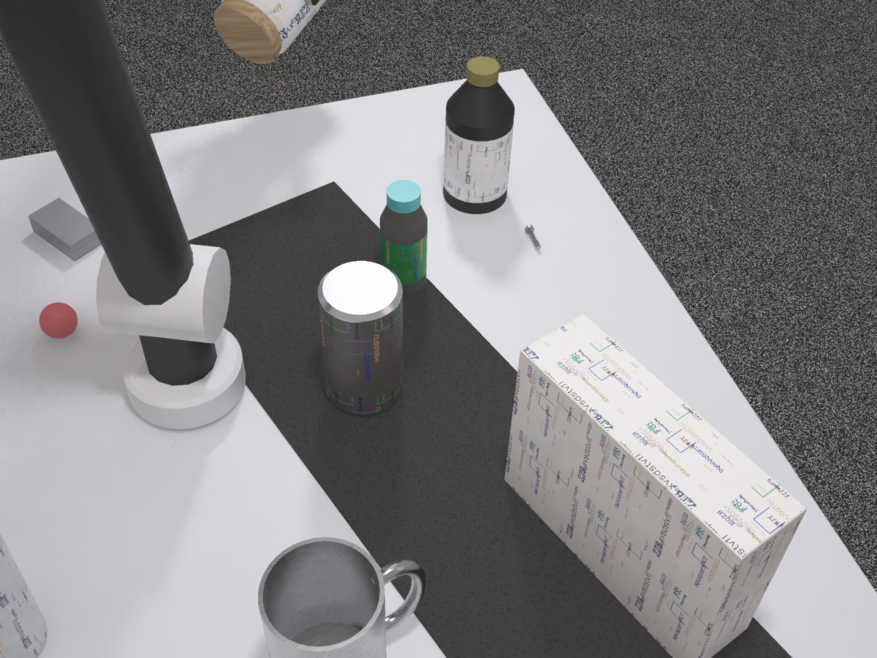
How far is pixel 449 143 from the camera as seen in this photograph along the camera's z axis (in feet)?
3.381

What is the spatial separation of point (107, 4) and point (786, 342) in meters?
1.855

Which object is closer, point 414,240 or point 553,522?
point 553,522

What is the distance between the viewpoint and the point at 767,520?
64.9 cm

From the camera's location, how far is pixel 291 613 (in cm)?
73.1

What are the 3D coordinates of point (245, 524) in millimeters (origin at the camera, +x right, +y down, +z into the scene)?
(-149, 151, 823)

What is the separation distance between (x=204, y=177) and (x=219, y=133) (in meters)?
0.075

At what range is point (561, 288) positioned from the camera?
1.006 metres

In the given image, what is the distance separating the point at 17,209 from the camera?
106.2 cm

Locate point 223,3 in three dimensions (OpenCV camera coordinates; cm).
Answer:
(-21.0, -31.7, 103.8)

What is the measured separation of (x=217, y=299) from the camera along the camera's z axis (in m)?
0.826

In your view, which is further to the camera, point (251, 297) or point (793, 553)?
point (251, 297)

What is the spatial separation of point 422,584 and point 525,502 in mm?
150

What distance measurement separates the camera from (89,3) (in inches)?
22.25

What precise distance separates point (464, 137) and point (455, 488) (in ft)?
1.139

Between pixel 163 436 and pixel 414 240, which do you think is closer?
pixel 163 436

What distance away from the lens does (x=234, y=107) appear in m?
2.419
